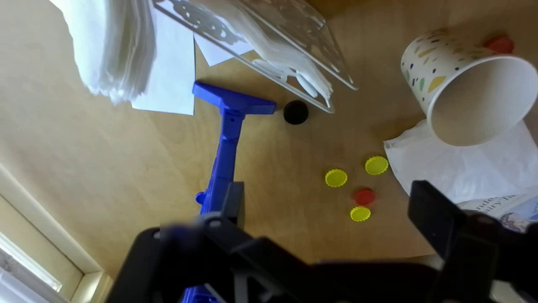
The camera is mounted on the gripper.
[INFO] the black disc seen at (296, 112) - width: 3.2 centimeters
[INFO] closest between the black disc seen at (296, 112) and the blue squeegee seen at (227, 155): the blue squeegee
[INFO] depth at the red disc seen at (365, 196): 48.5 centimeters
